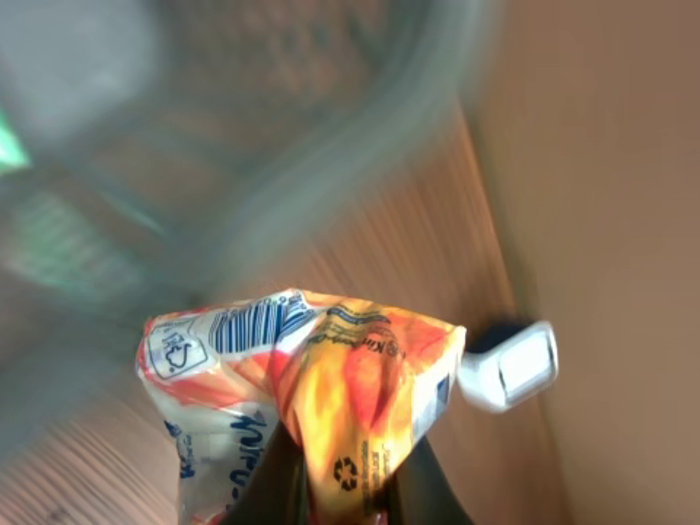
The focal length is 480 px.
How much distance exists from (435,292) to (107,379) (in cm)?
37.5

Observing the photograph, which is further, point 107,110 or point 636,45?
point 636,45

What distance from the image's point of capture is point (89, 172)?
0.35 metres

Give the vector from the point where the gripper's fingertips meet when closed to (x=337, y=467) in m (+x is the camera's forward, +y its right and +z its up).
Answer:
(-0.028, -0.001, 0.005)

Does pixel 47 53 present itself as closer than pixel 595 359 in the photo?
Yes

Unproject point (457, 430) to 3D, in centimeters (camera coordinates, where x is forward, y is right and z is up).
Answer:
(69.3, 15.7, -24.7)

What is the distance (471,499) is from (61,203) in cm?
72.4

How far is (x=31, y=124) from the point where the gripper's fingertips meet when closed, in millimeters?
303

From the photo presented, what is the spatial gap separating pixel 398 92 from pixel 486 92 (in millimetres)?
106

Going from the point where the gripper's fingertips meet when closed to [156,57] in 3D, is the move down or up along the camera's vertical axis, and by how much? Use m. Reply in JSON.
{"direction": "up", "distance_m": 0.174}

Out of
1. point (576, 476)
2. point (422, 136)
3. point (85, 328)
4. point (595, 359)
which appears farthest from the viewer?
point (576, 476)

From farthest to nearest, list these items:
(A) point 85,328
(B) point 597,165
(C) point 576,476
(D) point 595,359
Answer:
(C) point 576,476
(D) point 595,359
(B) point 597,165
(A) point 85,328

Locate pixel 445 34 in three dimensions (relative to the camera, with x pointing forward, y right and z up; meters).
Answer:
(0.509, 0.103, 0.246)

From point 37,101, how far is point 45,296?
144mm

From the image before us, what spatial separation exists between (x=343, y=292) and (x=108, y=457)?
0.27 meters

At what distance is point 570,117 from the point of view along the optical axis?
46.3 centimetres

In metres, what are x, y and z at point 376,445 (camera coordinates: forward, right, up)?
(0.068, 0.004, -0.027)

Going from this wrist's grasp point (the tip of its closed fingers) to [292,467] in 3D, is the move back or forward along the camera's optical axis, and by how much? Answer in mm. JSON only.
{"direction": "back", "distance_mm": 29}

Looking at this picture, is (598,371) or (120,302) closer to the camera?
(120,302)

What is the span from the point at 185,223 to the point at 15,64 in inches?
6.26

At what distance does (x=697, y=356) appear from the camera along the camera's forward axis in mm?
524

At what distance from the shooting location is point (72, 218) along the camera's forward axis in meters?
0.35

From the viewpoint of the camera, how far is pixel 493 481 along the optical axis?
789 mm

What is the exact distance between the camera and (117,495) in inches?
16.56

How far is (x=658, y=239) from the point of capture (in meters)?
0.47

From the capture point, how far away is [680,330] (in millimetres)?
521

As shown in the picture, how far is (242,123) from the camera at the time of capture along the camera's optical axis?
0.41m
